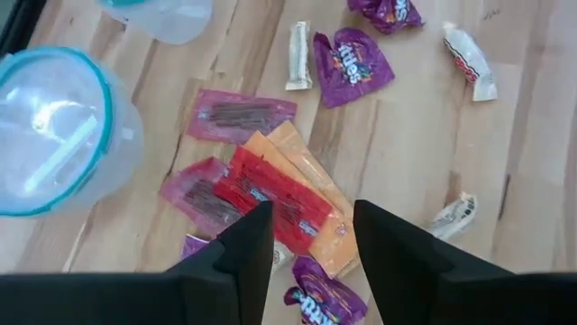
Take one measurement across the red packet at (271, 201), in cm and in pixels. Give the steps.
Real span: about 10.8 cm
Edge pixels: (228, 174), (318, 231)
Span in pixels = sqrt((318 - 228)^2 + (231 - 174)^2) = 107 px
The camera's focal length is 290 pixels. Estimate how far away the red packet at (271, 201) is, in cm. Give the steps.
Distance from the camera = focal length * real span / span in pixels = 290 * 10.8 / 107 = 29.3 cm
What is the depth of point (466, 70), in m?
0.28
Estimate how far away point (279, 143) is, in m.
0.30
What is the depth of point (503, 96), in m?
0.28
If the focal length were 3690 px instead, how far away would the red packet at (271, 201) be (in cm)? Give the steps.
Distance from the camera = focal length * real span / span in pixels = 3690 * 10.8 / 107 = 372.4 cm
